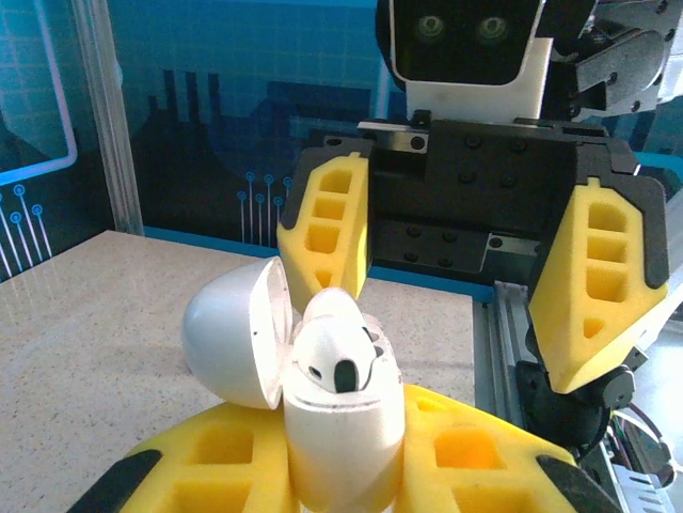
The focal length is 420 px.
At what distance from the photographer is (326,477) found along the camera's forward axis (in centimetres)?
6.4

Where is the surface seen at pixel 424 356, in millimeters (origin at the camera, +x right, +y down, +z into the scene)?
(107, 130, 537)

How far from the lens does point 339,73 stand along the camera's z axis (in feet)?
2.133

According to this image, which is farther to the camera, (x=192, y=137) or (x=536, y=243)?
(x=192, y=137)

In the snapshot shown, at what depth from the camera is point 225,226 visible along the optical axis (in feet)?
2.691

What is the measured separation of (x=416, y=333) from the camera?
578mm

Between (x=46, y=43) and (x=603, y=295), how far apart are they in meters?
0.830

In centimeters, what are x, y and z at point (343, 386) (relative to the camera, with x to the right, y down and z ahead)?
(0.0, 2.0, 6.4)

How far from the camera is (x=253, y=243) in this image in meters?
0.821

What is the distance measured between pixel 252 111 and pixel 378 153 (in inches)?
23.28

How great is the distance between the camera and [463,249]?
18.5cm

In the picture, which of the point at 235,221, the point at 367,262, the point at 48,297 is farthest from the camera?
the point at 235,221

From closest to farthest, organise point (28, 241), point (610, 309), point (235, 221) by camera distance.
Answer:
point (610, 309) < point (28, 241) < point (235, 221)

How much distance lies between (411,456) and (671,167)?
715 millimetres

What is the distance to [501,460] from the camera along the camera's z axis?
61 mm

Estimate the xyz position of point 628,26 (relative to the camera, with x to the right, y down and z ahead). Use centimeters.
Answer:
(15.0, -12.0, 21.6)

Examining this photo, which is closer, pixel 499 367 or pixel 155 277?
pixel 499 367

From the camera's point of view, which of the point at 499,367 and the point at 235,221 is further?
the point at 235,221

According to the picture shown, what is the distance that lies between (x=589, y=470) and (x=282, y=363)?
1.473ft

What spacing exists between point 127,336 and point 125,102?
464mm

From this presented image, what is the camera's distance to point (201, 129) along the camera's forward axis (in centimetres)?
74.9

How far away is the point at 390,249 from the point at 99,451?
0.365 meters

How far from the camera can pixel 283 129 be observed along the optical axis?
711mm
